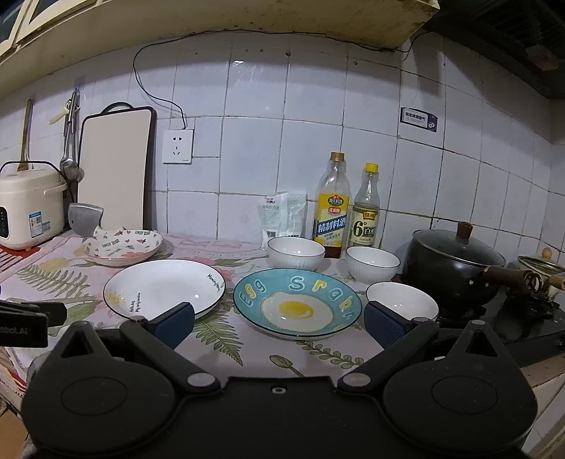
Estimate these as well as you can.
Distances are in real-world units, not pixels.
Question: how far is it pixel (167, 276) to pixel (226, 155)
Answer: 356 mm

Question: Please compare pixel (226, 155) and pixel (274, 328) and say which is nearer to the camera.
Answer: pixel (274, 328)

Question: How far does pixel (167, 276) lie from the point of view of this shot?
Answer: 453 mm

